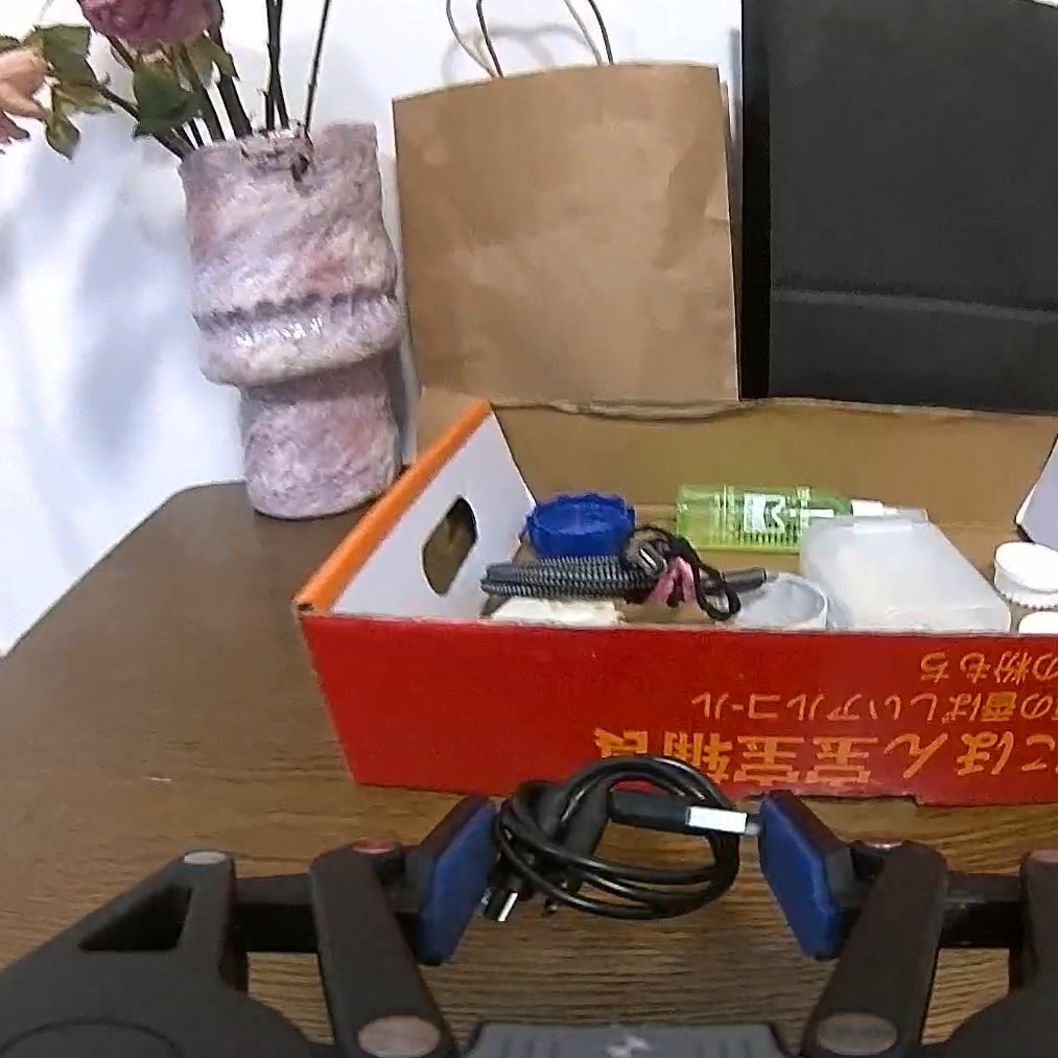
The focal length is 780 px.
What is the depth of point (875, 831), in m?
0.231
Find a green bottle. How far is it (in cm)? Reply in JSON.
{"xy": [746, 519], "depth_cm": 37.7}
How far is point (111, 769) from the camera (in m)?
0.259
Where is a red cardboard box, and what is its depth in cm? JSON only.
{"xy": [741, 705], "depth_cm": 21.7}
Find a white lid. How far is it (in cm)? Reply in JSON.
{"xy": [1033, 571], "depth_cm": 34.0}
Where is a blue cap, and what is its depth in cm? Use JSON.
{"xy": [579, 524], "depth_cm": 38.5}
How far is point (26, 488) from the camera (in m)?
0.560
